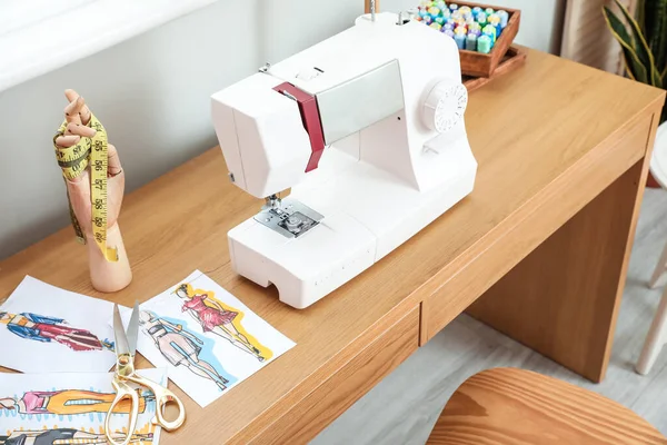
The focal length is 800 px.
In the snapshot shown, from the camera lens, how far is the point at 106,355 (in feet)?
3.62

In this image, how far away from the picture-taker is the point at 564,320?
2.08m

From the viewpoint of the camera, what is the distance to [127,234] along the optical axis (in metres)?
1.33

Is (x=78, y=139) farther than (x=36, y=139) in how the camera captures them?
No

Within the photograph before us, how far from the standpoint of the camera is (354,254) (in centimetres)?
117

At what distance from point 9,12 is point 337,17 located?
717mm

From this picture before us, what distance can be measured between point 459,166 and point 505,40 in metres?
0.50

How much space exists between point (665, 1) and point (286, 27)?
1.22 meters

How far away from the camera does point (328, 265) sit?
1136 mm

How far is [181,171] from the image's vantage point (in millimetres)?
1466

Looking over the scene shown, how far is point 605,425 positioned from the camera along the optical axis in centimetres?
129

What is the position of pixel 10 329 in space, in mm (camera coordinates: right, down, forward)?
(-460, 153, 1142)

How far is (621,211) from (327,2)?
0.79 metres

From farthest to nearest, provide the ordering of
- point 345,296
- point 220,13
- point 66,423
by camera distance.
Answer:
point 220,13
point 345,296
point 66,423

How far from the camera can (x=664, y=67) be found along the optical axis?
240 centimetres

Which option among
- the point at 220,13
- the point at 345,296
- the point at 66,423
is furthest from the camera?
the point at 220,13

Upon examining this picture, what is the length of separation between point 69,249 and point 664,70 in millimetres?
1838

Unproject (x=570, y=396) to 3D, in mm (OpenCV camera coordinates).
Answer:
(396, 290, 1337)

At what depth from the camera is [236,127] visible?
40.3 inches

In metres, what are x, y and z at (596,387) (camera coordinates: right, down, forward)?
(0.68, 0.43, 2.07)

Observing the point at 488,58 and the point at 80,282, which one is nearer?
the point at 80,282

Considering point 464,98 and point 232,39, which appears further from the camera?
point 232,39

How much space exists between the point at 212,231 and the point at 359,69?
391 mm
